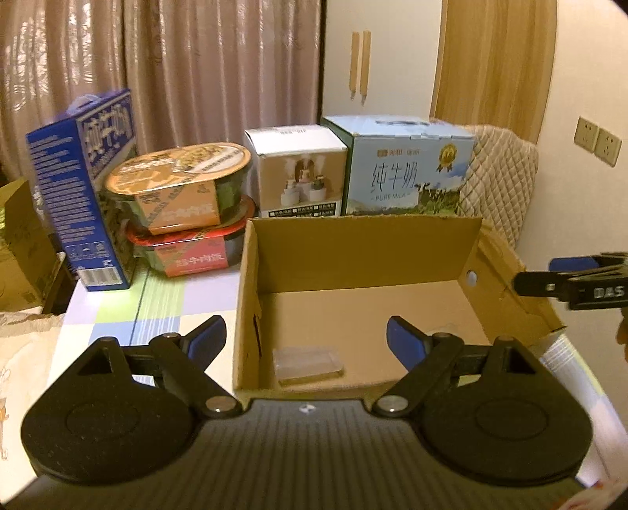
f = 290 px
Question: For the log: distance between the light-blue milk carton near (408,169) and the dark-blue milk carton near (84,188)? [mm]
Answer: 484 mm

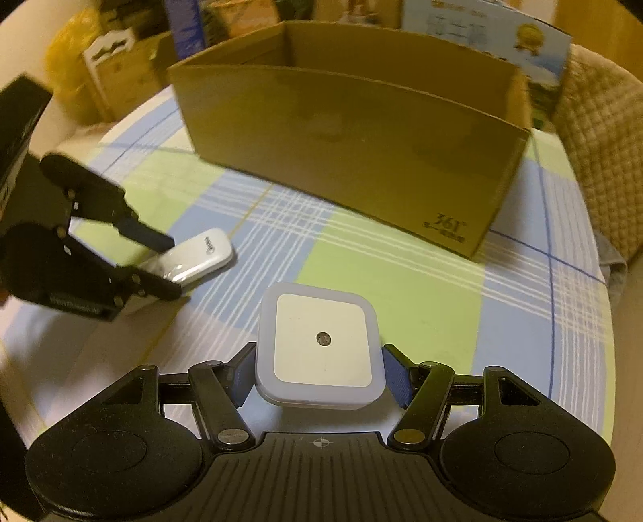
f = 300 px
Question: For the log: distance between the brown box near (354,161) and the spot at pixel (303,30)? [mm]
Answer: 282 mm

